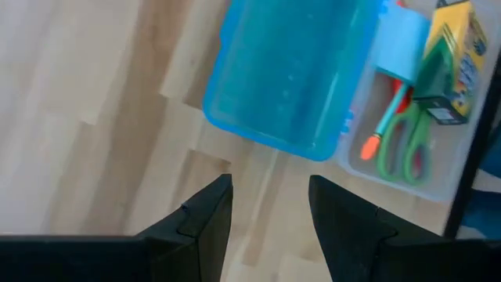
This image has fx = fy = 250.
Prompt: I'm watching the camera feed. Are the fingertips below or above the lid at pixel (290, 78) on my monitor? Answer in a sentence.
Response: The fingertips appear below the lid at pixel (290, 78) in the picture.

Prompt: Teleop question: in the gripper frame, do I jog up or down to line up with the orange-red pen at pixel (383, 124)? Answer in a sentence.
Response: In the gripper's frame, pointing straight at the orange-red pen at pixel (383, 124) requires the gripper to move down.

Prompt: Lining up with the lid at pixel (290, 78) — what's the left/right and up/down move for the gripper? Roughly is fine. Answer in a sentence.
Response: The horizontal and vertical correction to target the lid at pixel (290, 78) is 0.03 m to the right and 0.03 m up.

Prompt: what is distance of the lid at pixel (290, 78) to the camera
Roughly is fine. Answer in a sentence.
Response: From where the picture was taken, the lid at pixel (290, 78) is about 0.27 m away.

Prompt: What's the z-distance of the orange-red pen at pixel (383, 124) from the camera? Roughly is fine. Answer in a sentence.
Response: Relative to the camera, the orange-red pen at pixel (383, 124) sits at a depth of 0.29 m.

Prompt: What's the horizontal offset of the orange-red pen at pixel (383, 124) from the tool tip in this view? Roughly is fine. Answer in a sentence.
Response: Seen from the wrist camera, the orange-red pen at pixel (383, 124) is offset from the fingertips by 0.14 m to the right.

